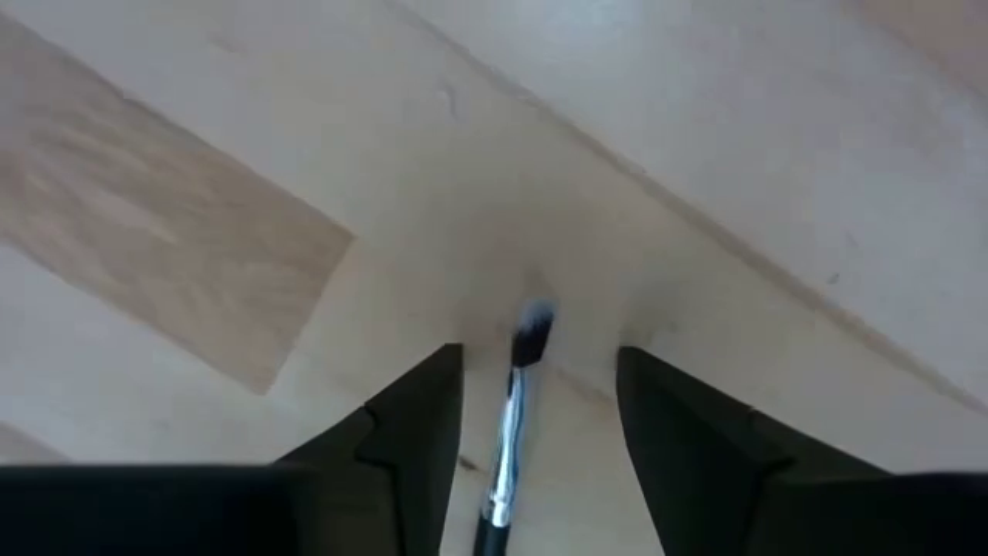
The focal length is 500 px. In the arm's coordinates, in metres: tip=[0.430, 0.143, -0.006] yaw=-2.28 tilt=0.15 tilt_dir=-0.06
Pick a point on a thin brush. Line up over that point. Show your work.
Thin brush: at (517, 397)
Where the gripper would land: (542, 363)
Offset right in the image ~ -0.005 m
Offset up in the image ~ -0.010 m
Image right, in the arm's axes = (cos(yaw), sin(yaw)) = (cos(-2.28), sin(-2.28)) = (-0.651, -0.759)
Image up, in the arm's axes = (-sin(yaw), cos(yaw)) = (0.759, -0.651)
Move = offset right * image right + offset up * image up = -0.005 * (-0.651, -0.759) + (-0.010) * (0.759, -0.651) = (-0.004, 0.010) m
Target = tip + move = (0.430, 0.143) + (-0.004, 0.010) = (0.426, 0.153) m
Length of the move = sqrt((-0.004)**2 + 0.010**2) = 0.011 m
Lined up already (within 0.02 m)? 0.011 < 0.02, so yes
